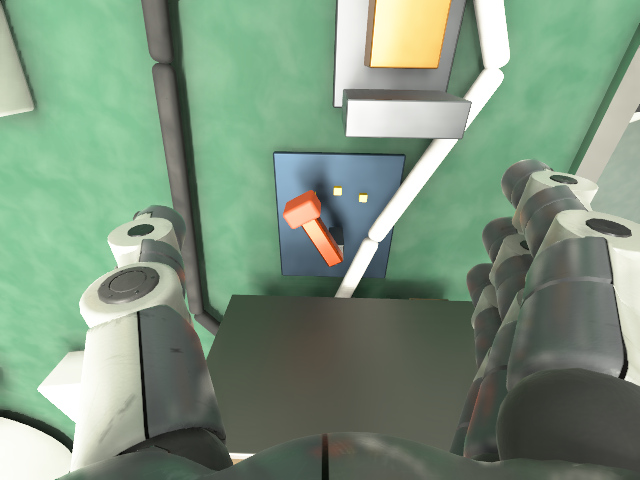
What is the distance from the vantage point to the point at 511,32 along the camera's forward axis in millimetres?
289

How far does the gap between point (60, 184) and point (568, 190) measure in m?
0.519

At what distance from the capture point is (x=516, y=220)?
122 mm

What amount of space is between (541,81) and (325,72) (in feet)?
0.749

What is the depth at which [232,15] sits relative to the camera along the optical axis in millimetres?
288

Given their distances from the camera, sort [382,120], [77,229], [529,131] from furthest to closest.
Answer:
1. [77,229]
2. [529,131]
3. [382,120]

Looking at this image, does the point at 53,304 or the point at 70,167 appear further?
the point at 53,304

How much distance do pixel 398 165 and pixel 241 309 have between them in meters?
0.267

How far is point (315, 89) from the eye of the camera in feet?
1.051

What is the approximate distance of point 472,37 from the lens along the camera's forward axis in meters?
0.292

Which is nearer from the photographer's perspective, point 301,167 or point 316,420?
point 316,420

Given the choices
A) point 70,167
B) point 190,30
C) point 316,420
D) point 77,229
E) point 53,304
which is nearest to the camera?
point 316,420

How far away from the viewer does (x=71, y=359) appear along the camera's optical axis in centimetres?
55.5

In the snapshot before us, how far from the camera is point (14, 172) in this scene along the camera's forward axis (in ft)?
1.251

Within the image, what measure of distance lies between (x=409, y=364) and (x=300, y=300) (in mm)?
155

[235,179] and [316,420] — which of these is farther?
[235,179]

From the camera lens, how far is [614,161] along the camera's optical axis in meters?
1.083

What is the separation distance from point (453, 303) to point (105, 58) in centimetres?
49.7

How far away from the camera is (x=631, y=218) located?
120.5 cm

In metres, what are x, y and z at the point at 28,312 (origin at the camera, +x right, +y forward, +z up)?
(-0.518, 0.522, -0.129)

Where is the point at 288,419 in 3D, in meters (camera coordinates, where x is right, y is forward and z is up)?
(-0.029, 0.266, -0.163)

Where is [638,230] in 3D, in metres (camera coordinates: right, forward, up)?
(0.084, 0.078, 0.003)

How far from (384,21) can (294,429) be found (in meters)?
0.352
